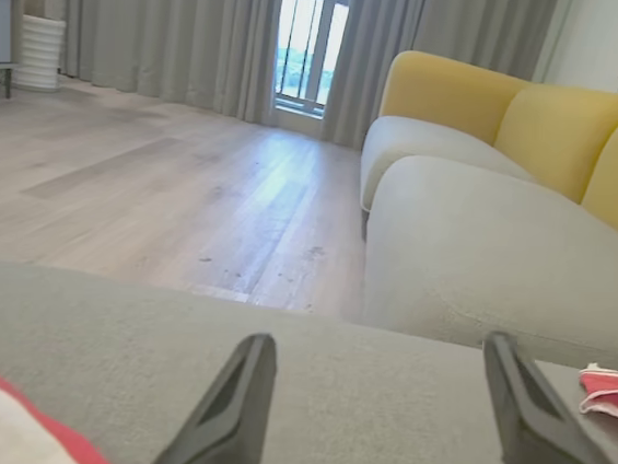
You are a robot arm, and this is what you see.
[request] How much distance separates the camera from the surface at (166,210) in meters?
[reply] roughly 1.72 meters
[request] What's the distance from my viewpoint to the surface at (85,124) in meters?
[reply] roughly 2.59 meters
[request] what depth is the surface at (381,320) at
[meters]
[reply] roughly 0.76 meters
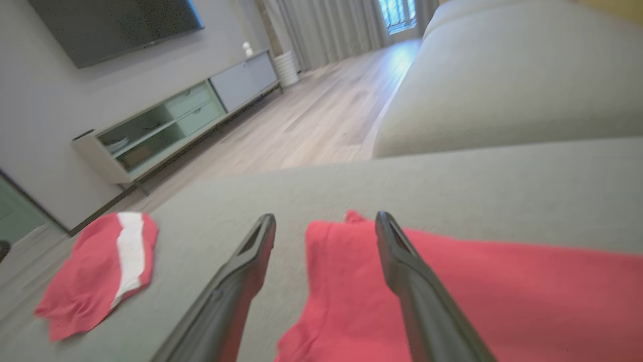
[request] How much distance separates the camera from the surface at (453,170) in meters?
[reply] roughly 0.28 meters
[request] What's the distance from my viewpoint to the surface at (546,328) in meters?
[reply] roughly 0.12 meters
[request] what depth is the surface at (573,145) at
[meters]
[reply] roughly 0.25 meters
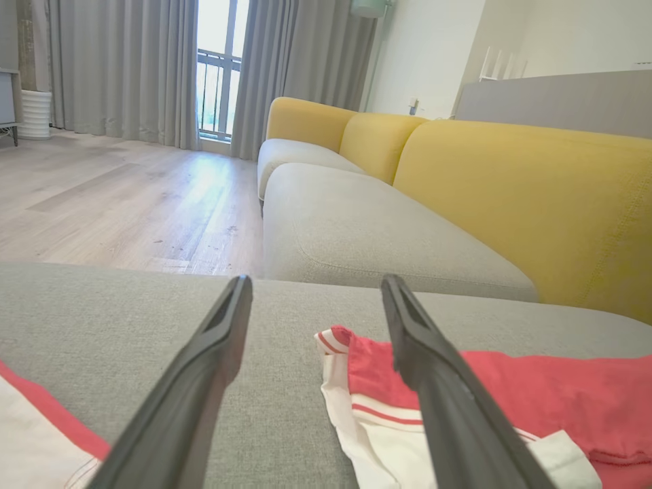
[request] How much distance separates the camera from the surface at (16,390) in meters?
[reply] roughly 0.18 meters
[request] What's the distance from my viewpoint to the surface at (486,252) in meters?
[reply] roughly 0.80 meters
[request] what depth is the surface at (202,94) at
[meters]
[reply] roughly 3.40 meters
